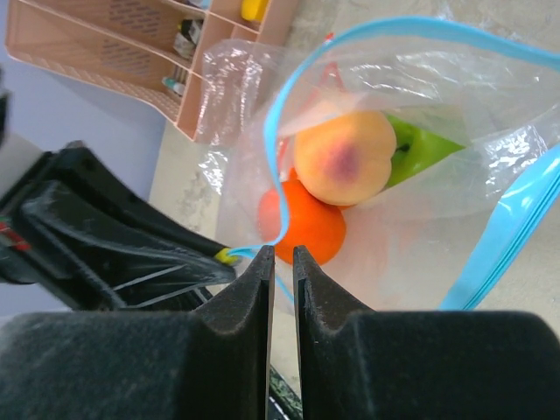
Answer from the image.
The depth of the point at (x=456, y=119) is 272mm.
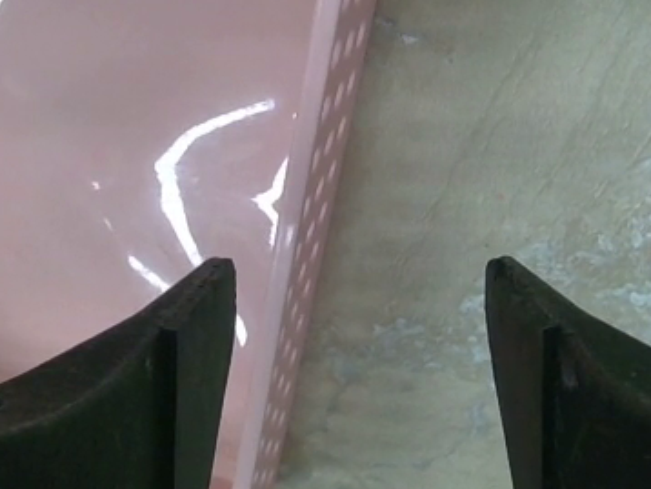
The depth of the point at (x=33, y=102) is 275mm.
